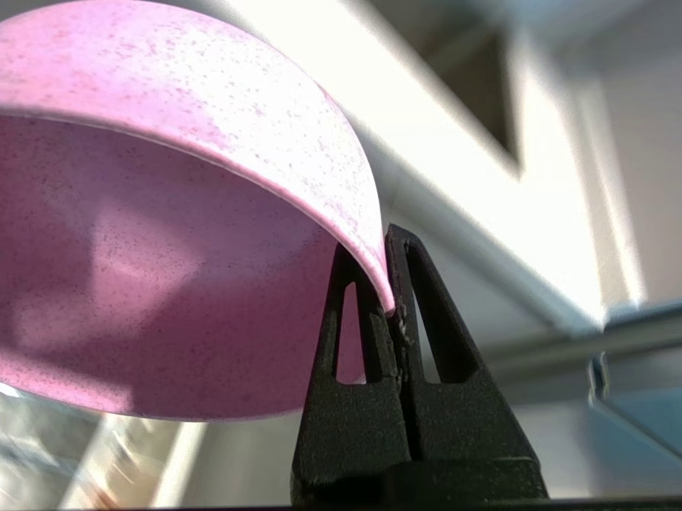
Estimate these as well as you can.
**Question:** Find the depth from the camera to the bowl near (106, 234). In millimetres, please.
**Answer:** 172

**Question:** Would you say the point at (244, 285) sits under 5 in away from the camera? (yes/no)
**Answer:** No

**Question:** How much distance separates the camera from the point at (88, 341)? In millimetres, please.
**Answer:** 166

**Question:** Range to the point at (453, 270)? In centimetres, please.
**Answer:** 56.4

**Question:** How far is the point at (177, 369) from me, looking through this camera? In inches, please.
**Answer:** 6.8

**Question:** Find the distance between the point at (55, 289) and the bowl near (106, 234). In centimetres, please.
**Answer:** 2.6

